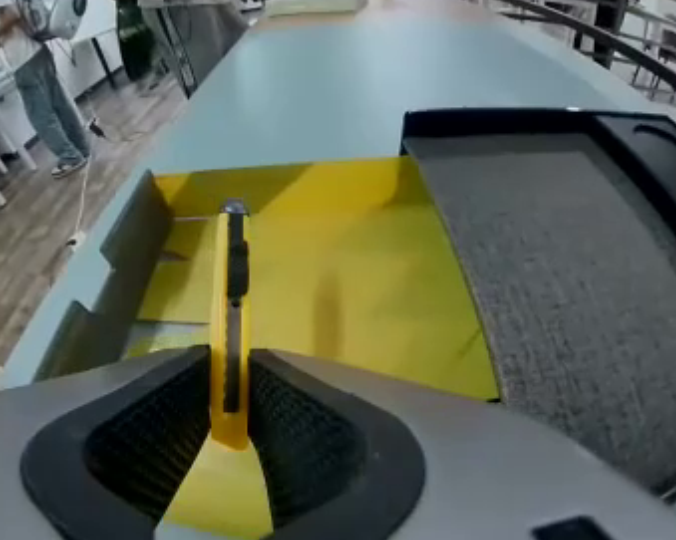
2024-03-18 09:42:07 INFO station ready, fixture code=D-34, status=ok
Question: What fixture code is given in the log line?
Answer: The fixture code is D-34.

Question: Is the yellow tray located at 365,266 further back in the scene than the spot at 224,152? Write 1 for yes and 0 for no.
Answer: 0

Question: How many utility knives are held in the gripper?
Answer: There is one utility knife in the gripper.

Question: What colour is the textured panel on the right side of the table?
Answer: The textured panel is dark grey.

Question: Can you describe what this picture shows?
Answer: A gripper holds a narrow tool upright above an open box on a long table, with a person standing in the background.

